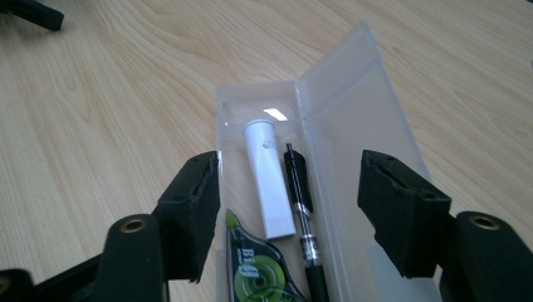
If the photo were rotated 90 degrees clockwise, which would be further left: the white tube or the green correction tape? the green correction tape
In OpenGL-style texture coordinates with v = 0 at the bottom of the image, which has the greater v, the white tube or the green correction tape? the white tube
